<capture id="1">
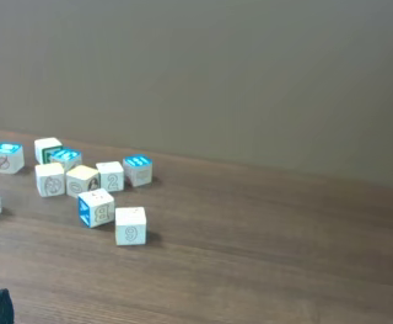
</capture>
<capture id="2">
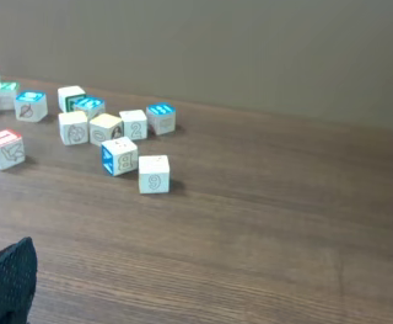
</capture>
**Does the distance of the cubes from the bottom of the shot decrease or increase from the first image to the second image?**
Increase.

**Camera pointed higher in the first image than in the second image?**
Yes.

